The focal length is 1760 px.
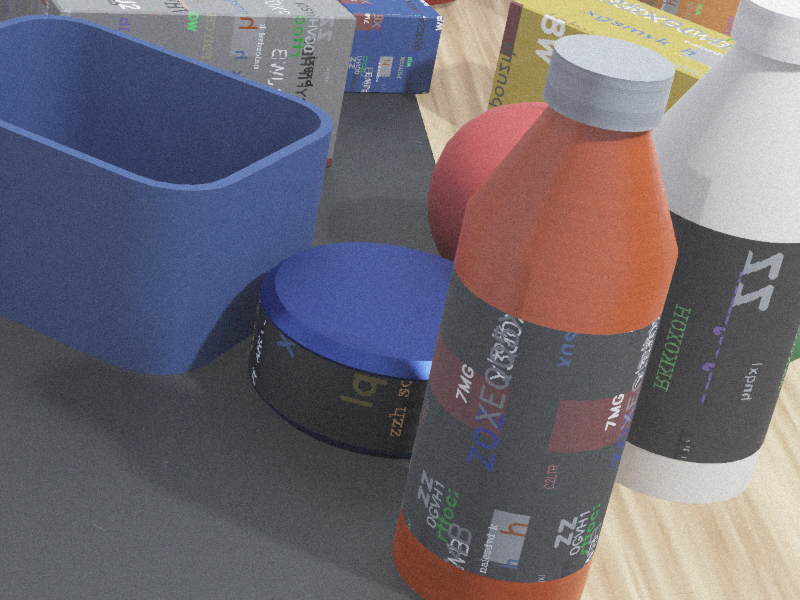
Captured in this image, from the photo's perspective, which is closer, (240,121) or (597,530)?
(597,530)

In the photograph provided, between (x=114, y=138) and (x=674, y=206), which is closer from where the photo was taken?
(x=674, y=206)

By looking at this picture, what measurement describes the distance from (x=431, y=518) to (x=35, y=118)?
0.868ft

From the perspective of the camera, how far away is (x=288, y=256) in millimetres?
592

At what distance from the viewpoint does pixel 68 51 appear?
641 mm

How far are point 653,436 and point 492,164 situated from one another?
121 millimetres

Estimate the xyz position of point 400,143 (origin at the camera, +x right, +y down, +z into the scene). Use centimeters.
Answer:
(0.0, -6.8, 76.1)

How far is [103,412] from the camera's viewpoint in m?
0.529

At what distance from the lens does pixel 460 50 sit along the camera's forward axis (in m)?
0.882

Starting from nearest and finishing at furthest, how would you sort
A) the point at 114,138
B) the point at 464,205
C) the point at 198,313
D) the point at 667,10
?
the point at 198,313 → the point at 464,205 → the point at 114,138 → the point at 667,10

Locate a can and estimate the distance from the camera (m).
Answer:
(350, 343), 0.522 m

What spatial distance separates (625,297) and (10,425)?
194 millimetres

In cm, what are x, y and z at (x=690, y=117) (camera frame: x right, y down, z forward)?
(8.4, -5.3, 50.6)

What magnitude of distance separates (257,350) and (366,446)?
0.157 ft

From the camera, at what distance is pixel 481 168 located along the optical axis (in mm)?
605

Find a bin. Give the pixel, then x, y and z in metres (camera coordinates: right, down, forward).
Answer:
(131, 233), at (-0.082, -0.020, 0.533)

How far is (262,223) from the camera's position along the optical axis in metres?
0.564

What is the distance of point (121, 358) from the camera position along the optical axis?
55.2cm

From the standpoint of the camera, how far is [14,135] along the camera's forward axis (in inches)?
21.30
